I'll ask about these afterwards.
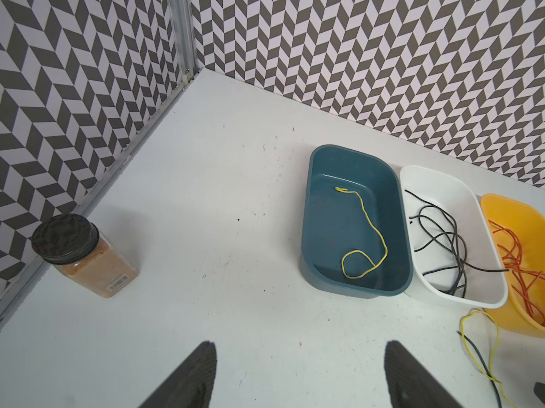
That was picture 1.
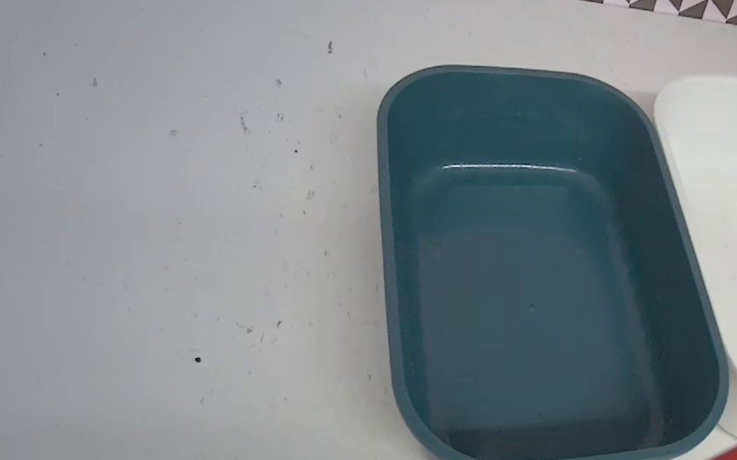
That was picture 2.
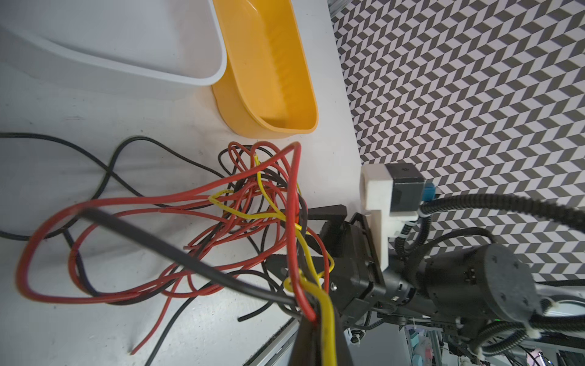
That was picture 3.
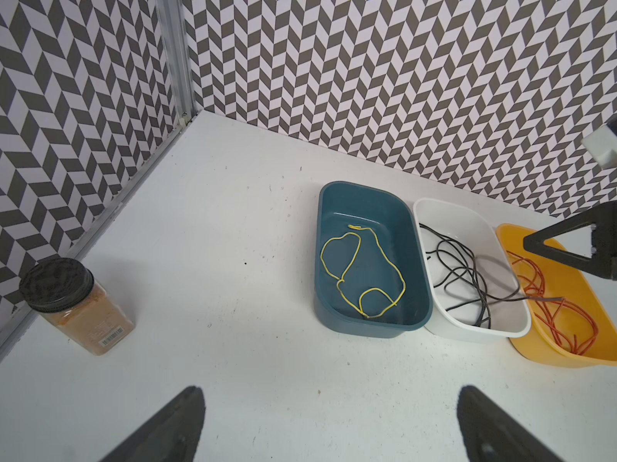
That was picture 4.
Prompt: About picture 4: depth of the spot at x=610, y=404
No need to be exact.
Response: 37 cm from the camera.

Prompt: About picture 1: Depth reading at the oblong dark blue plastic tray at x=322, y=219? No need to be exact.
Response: The oblong dark blue plastic tray at x=322, y=219 sits about 41 cm away.

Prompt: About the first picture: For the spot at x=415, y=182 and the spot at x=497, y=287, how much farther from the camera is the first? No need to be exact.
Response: By about 15 cm.

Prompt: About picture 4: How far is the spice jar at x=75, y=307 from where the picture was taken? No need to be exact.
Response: The camera is 23 cm from the spice jar at x=75, y=307.

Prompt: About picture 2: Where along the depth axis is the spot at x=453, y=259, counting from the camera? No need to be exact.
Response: The camera is 38 cm from the spot at x=453, y=259.

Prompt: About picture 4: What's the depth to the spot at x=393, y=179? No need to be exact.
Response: About 65 cm.

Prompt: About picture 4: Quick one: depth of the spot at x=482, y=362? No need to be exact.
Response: It's about 37 cm away.

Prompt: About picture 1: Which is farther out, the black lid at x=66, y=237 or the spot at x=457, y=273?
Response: The spot at x=457, y=273, I'd say.

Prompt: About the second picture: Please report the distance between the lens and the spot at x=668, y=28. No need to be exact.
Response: The depth is 56 cm.

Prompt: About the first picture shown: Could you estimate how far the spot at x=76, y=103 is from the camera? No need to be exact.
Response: Roughly 37 cm from the viewpoint.

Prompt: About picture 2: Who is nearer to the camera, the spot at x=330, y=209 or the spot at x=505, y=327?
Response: The spot at x=505, y=327 is closer.

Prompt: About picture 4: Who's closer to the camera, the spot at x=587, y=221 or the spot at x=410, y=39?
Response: The spot at x=587, y=221, it seems.

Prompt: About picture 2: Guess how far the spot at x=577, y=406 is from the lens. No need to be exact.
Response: It's 31 cm away.

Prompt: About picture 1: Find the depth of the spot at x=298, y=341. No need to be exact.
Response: It's roughly 30 cm from the lens.

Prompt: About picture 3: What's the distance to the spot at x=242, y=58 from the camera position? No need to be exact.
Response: Looks like 35 cm.

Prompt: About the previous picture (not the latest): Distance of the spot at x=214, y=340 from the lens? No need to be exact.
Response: Approximately 23 cm.

